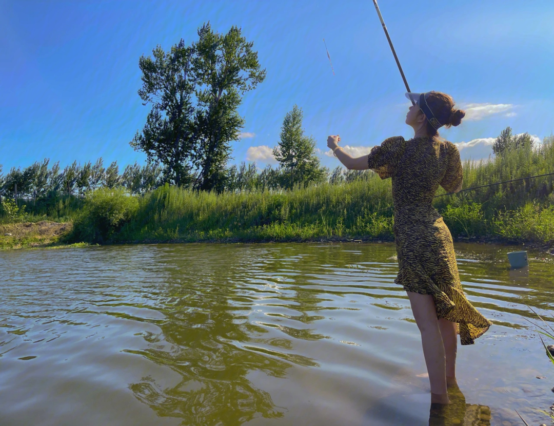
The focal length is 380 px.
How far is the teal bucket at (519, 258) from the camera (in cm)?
537.1
